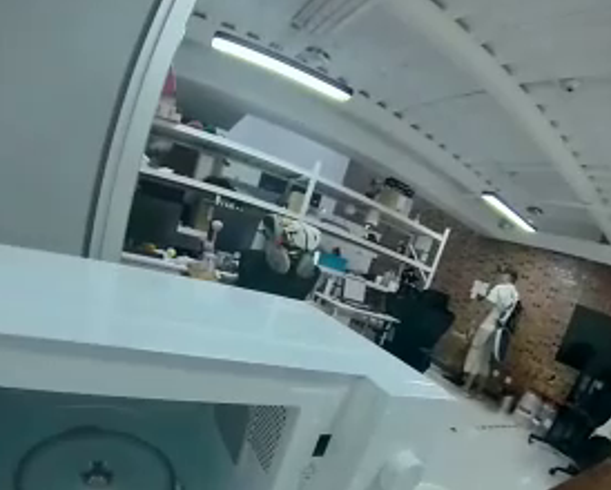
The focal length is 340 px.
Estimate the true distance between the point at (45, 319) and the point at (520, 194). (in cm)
515.6 cm
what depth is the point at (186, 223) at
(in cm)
321.4 cm
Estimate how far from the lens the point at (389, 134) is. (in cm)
404.4 cm
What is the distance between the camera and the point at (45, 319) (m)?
0.165 m
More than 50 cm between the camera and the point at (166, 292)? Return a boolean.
false
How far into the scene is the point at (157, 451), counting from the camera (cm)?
34.3 cm
